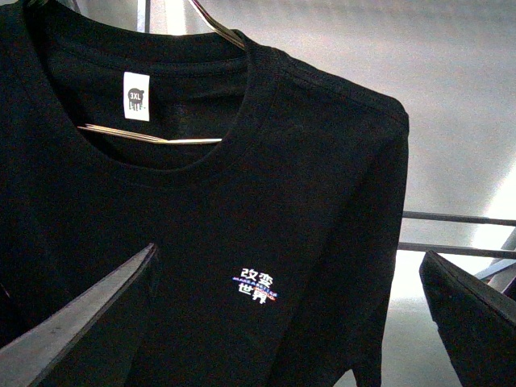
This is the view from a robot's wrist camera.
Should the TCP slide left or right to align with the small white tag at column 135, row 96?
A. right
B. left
B. left

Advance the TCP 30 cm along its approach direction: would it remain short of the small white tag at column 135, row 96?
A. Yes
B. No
B. No

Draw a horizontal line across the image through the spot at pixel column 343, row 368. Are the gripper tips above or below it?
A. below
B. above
B. above

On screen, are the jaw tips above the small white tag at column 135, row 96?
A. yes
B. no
B. no

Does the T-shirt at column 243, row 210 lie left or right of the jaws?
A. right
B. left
B. left

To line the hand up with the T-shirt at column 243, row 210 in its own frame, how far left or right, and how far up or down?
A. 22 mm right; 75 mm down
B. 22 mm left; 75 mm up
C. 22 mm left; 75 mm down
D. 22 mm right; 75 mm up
C. 22 mm left; 75 mm down

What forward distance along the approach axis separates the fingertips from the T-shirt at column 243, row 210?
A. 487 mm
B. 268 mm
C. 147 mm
C. 147 mm

